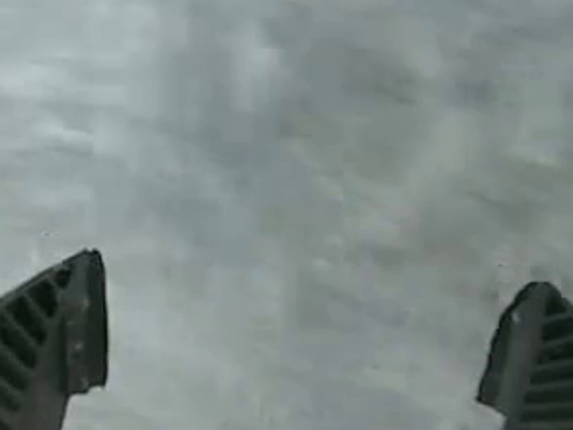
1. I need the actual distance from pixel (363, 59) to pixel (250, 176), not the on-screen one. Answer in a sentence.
The segment joining pixel (363, 59) and pixel (250, 176) has a length of 2.8 cm.
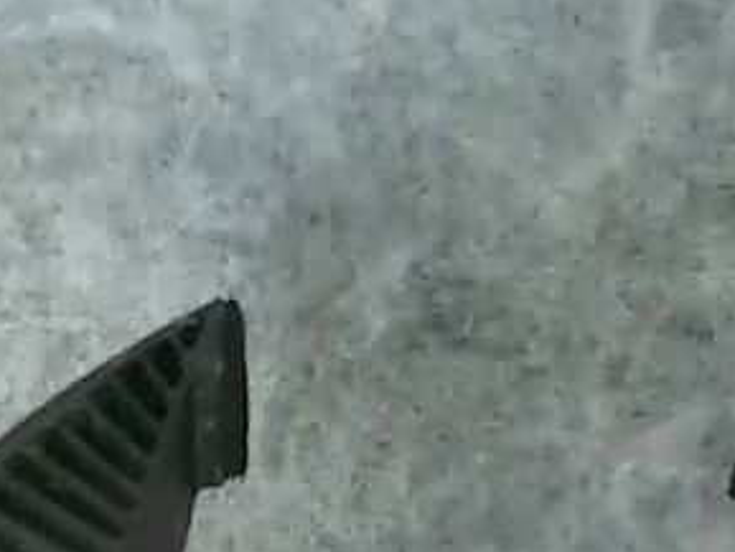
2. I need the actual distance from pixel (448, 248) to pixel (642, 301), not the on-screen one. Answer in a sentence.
The segment joining pixel (448, 248) and pixel (642, 301) has a length of 2.6 cm.
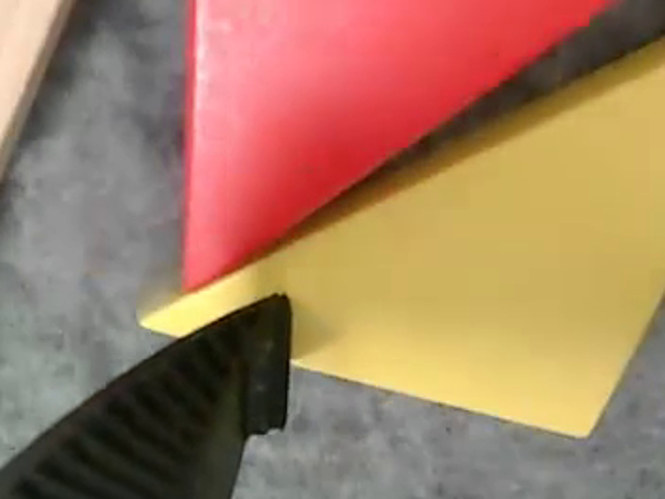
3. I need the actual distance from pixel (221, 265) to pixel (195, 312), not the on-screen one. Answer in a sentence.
The segment joining pixel (221, 265) and pixel (195, 312) has a length of 1.0 cm.
